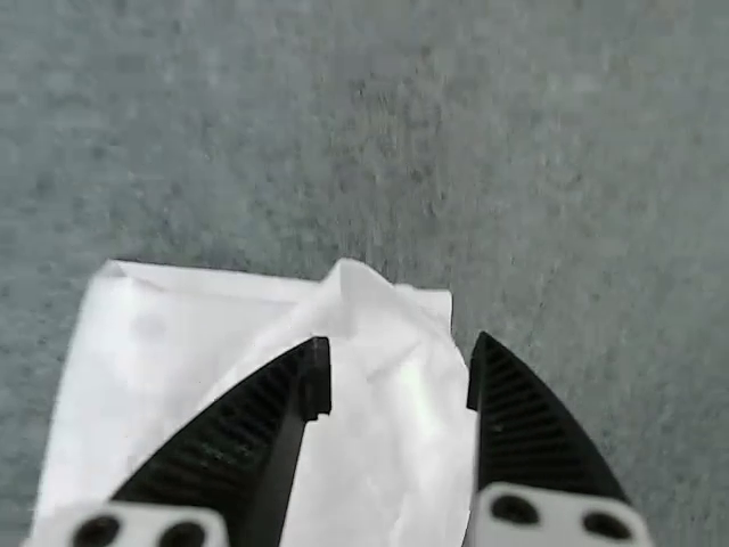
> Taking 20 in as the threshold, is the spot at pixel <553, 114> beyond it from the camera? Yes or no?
No.
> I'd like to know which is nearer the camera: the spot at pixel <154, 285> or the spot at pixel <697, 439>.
The spot at pixel <154, 285>.
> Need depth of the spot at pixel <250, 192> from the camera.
8.7 in.
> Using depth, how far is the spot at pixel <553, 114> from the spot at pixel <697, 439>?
9.0 in.
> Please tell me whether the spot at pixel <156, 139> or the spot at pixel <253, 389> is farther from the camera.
The spot at pixel <156, 139>.
